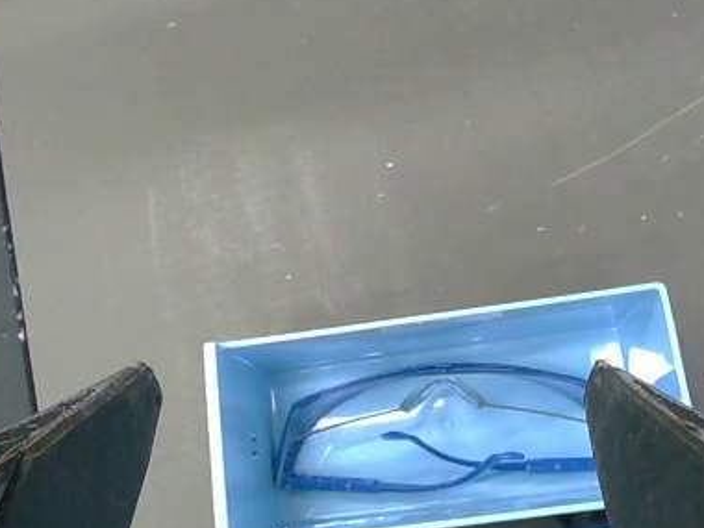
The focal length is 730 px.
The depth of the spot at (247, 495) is 0.27 m.
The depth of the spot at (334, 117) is 0.37 m.
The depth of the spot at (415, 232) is 0.34 m.
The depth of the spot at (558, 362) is 0.32 m.
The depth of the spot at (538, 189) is 0.34 m.
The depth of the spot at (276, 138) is 0.37 m.
